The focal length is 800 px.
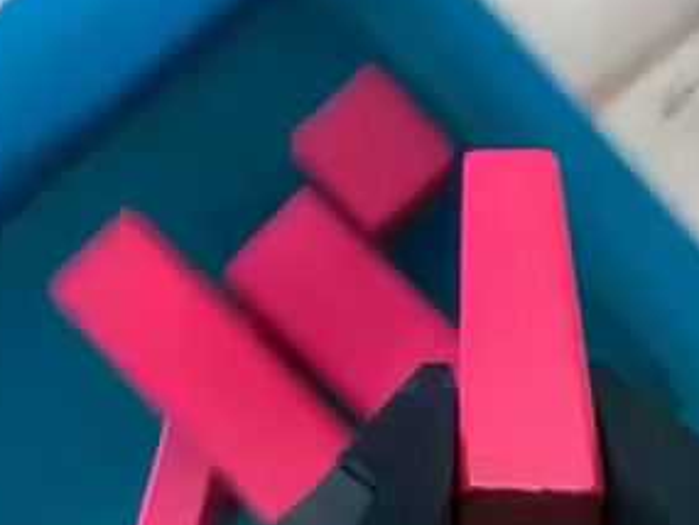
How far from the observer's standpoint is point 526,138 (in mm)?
195

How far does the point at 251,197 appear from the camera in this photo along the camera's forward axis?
8.94 inches

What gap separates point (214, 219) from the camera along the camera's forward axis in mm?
228

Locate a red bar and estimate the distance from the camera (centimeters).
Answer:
(523, 349), 8.8 centimeters

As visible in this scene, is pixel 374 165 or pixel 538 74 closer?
pixel 538 74

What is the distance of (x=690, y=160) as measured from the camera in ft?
0.696

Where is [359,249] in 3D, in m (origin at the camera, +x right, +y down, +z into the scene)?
(0.003, -0.003, 0.190)

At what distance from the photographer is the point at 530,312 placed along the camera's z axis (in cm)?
9.2

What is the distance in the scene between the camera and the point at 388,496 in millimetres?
69

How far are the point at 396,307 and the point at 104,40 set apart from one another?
0.316 ft

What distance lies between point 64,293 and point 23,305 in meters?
0.056

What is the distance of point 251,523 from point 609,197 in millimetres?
129

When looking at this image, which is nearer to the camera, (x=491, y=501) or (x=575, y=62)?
(x=491, y=501)

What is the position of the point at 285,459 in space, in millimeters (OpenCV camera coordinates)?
(-13, 42, 172)

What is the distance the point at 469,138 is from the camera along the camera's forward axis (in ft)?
0.722

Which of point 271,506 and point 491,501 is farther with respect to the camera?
point 271,506

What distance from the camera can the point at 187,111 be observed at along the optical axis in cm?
23.1

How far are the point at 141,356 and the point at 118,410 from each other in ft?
0.177
